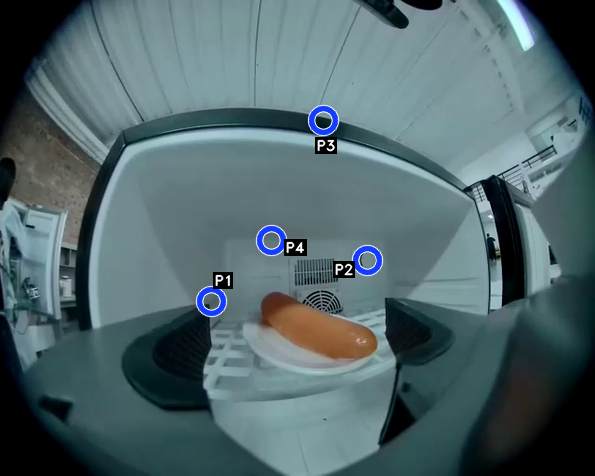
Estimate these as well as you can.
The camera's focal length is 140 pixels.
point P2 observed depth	28.5 cm.
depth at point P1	16.7 cm.
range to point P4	24.9 cm.
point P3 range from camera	7.4 cm.
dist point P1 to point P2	29.8 cm.
